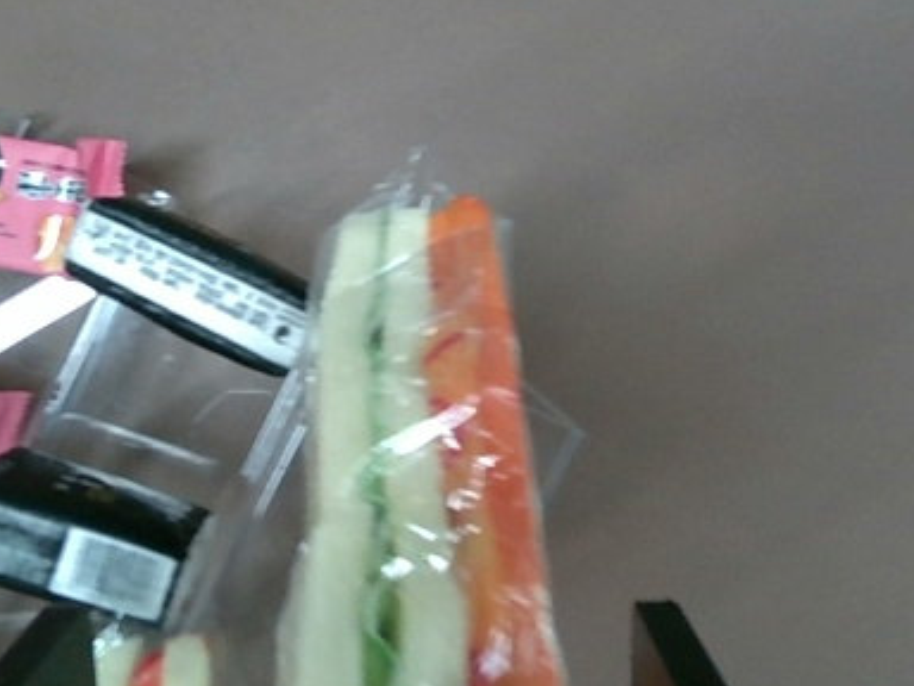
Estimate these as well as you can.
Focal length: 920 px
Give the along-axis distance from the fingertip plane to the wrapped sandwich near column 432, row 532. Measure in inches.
1.7in
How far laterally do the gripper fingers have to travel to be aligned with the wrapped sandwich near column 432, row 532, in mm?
10mm right
